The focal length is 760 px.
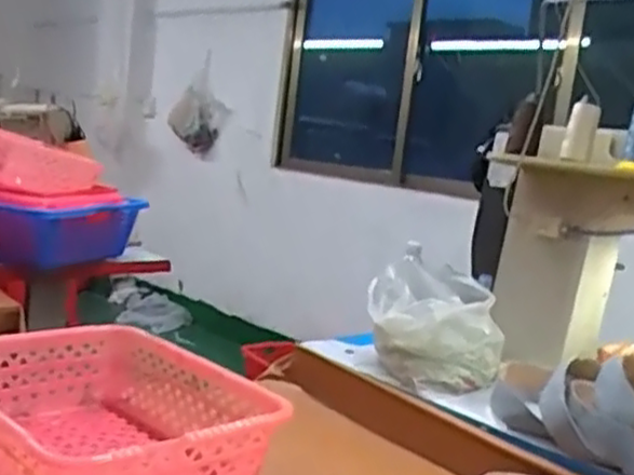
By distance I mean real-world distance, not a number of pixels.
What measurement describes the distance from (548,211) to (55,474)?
868mm

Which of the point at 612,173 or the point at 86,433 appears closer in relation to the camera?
the point at 86,433

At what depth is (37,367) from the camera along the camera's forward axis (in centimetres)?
106.4

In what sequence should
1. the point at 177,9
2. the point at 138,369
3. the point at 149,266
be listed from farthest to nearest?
1. the point at 177,9
2. the point at 149,266
3. the point at 138,369

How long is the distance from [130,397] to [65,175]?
2.621 ft

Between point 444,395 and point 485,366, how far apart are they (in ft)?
0.356

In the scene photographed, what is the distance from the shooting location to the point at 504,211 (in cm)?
131.8

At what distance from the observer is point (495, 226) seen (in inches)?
52.88

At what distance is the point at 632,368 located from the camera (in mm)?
1034

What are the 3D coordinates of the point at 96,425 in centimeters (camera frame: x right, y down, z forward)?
(-31.2, 26.7, 106.6)

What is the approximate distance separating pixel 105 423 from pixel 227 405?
0.203m

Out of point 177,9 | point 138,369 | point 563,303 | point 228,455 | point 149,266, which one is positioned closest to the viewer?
point 228,455

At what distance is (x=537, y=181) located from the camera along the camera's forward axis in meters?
1.227

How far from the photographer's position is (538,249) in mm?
1287

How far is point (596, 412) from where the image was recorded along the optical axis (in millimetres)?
967

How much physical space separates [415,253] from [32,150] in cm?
88.7

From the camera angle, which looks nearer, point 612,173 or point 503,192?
point 612,173

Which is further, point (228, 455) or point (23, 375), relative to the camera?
point (23, 375)

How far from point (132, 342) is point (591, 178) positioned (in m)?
0.746

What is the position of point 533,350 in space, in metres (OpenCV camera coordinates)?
(0.359, 0.188, 1.271)

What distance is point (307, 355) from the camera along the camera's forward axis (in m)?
1.320

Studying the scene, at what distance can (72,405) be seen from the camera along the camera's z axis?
3.650 ft

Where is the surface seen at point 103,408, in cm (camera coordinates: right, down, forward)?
(-31.7, 25.4, 111.5)
